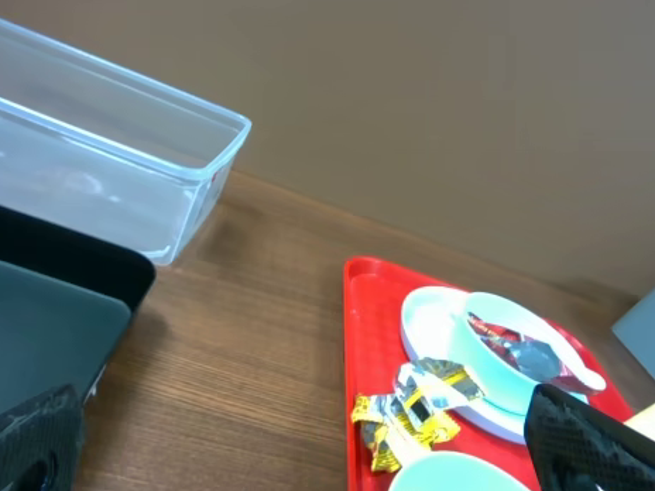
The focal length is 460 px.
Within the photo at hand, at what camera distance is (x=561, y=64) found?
1.783 feet

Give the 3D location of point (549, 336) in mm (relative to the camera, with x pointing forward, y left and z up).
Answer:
(445, -212, -87)

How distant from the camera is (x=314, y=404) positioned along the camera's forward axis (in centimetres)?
32.5

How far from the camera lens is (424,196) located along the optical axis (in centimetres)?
62.9

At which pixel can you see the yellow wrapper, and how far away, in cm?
(412,405), 30.7 cm

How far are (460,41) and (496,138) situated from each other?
13.0cm

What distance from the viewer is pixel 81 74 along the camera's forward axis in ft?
1.532

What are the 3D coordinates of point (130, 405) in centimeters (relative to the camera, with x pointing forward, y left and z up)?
(26.8, 11.8, -9.6)

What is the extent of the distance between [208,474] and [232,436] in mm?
29

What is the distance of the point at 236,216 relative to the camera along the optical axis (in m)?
0.505

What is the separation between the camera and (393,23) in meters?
0.519

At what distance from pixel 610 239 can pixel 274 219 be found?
48.3 cm

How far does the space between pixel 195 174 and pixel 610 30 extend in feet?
1.626

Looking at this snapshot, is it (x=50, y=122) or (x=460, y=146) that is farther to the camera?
(x=460, y=146)

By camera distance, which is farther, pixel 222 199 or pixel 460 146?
pixel 460 146

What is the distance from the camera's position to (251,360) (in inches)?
13.24

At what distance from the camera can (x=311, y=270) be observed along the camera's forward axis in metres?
0.471

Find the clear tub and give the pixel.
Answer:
[41,131]

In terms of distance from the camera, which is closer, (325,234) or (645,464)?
(645,464)
